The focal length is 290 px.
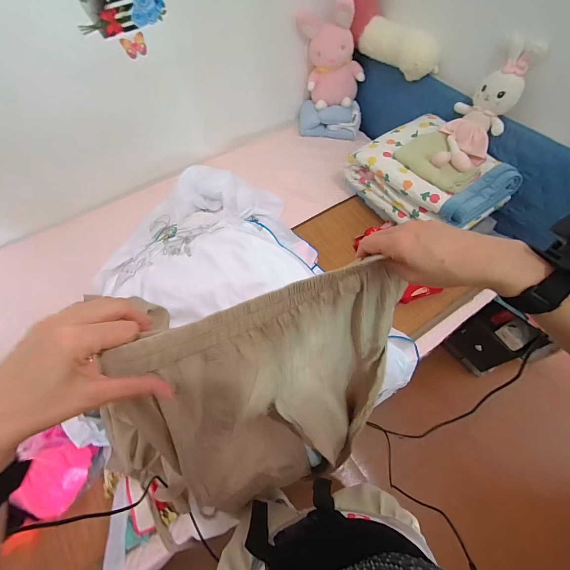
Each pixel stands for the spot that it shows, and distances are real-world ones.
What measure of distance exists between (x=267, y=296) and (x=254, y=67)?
1.366 meters

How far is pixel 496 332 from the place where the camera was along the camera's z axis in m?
1.173

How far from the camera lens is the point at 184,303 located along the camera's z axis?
33.67 inches

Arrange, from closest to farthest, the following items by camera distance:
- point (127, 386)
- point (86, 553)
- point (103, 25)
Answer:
point (127, 386) < point (86, 553) < point (103, 25)

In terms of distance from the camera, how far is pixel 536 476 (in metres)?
1.414

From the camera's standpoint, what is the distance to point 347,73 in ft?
4.152

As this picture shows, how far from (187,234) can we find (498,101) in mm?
1115

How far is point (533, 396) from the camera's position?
53.94 inches

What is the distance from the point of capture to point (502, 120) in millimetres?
953

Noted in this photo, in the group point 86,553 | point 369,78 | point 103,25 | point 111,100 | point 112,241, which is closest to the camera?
point 86,553

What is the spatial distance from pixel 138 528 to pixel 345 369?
0.615 m

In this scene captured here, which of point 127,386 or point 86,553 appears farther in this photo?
point 86,553

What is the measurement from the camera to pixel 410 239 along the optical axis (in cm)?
29.3

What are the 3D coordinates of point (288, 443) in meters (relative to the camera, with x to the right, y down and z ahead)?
(0.009, 0.431, 0.794)

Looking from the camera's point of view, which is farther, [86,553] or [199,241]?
[199,241]

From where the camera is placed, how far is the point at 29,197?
1.131 meters

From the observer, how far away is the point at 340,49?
3.857 ft

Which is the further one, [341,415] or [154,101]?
[154,101]

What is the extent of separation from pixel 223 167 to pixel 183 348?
1.172 metres

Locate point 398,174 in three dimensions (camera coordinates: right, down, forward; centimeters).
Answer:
(37.7, -36.6, 96.6)

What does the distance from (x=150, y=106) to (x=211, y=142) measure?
0.865ft

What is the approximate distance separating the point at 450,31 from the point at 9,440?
58.46 inches

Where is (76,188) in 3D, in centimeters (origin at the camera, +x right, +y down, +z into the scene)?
(-83.7, -38.8, 117.3)
